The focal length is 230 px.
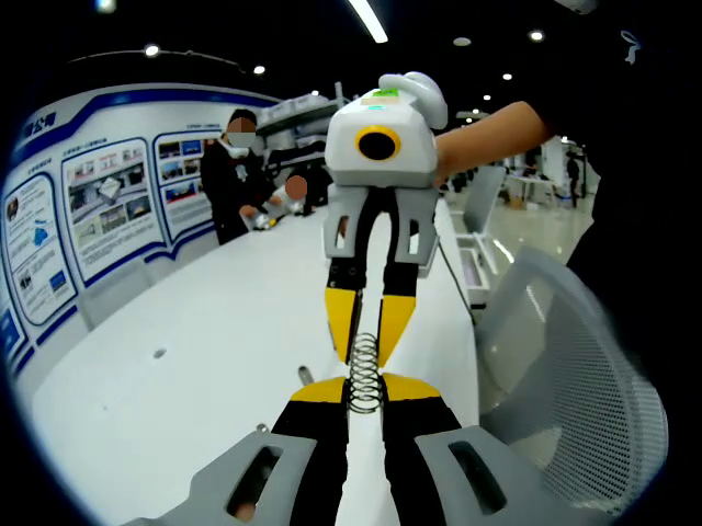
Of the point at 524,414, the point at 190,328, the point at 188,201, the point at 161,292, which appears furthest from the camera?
the point at 188,201

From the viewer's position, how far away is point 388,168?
0.465 ft

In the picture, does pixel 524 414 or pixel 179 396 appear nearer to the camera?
pixel 524 414

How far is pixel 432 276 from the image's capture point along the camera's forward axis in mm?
535

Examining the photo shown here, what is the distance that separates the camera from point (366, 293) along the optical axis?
510mm

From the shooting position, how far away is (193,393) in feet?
0.877

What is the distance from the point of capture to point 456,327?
0.363m

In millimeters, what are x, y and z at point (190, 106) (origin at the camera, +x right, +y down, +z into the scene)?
(-1780, -1730, 1535)

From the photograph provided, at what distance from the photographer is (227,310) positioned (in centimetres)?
50.3

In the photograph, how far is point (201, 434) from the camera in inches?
7.94

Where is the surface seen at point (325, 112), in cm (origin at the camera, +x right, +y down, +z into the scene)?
(-35.7, -176.6, 218.3)

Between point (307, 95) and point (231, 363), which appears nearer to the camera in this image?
point (231, 363)

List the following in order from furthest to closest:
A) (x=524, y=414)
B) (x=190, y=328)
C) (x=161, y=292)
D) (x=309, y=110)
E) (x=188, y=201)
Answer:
(x=309, y=110) → (x=188, y=201) → (x=161, y=292) → (x=190, y=328) → (x=524, y=414)

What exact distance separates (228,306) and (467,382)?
544 mm

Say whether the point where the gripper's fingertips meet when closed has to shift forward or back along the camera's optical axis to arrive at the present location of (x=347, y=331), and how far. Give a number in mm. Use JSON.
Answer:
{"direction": "forward", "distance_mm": 24}

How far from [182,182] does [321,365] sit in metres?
2.406

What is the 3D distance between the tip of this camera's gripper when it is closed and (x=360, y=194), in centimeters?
12.4

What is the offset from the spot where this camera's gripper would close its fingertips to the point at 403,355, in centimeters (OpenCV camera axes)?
(6.6, 7.2, 21.2)

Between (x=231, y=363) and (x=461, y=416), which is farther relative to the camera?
(x=231, y=363)

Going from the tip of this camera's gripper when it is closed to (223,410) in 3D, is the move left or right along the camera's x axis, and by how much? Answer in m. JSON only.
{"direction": "left", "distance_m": 0.195}

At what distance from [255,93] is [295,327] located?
350.2 centimetres

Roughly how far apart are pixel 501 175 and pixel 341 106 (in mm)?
1691

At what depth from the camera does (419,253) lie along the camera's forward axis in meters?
0.148

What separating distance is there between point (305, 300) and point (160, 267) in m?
2.034

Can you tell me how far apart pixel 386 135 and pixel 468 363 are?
1.009 ft

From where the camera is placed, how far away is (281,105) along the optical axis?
2.146 metres

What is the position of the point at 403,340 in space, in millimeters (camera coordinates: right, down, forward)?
(75, 116, 359)
